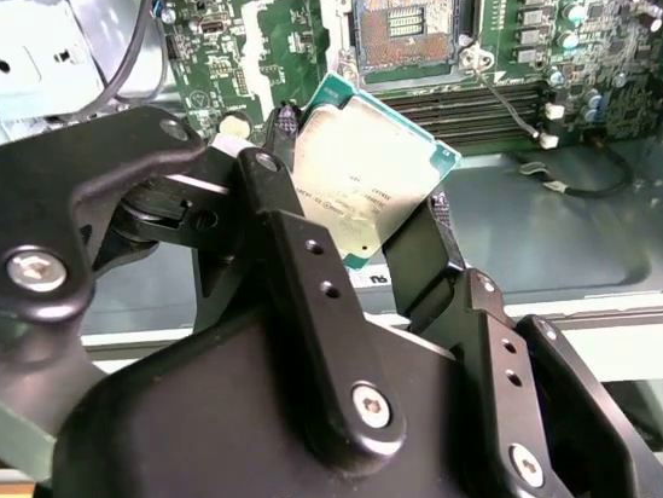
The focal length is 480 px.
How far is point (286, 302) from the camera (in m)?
0.081
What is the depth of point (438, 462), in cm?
7.6
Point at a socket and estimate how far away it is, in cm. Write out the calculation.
Location: (407, 24)
Opposite edges: (358, 30), (456, 21)
Apparent span = sqrt((456 - 358)^2 + (30 - 21)^2) = 98 px
True span: about 5.5 cm
Depth = focal length * true span / apparent span = 480 * 5.5 / 98 = 26.9 cm
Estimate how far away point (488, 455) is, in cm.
7.4
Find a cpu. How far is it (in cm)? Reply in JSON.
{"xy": [366, 180], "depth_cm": 14.7}
